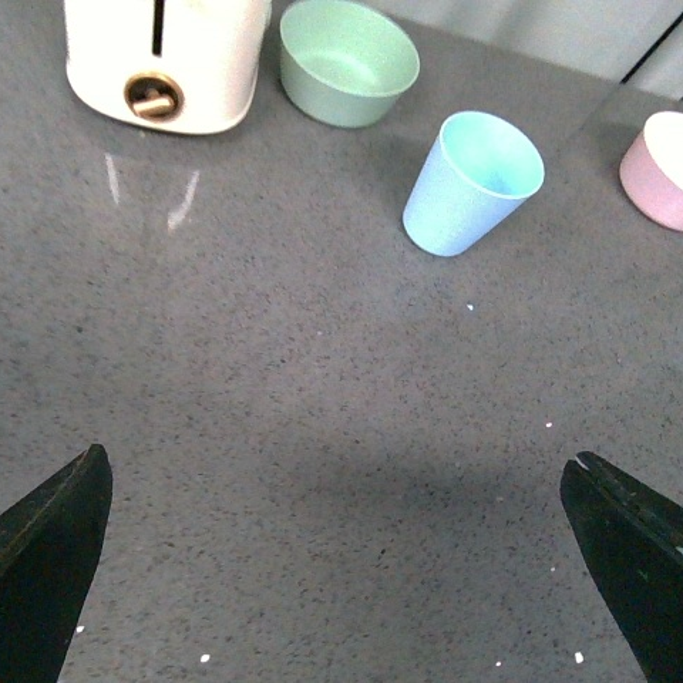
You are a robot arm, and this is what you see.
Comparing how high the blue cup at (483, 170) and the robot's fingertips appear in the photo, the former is higher.
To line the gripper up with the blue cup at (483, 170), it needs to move 14 cm to the right.
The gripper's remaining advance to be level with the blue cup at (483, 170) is 35 cm.
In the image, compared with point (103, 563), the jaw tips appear higher.
